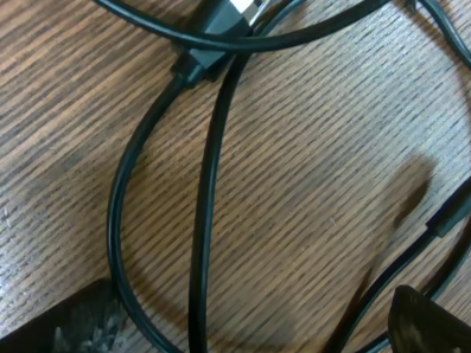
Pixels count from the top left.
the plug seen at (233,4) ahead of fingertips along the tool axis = 1.3 inches
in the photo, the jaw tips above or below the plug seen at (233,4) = below
